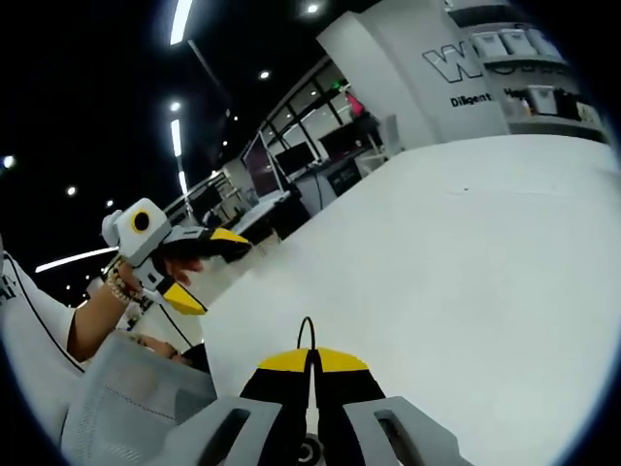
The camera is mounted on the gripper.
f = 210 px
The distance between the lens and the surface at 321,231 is 21.9 in.
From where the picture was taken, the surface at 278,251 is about 23.1 in away.
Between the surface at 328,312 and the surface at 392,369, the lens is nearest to the surface at 392,369.
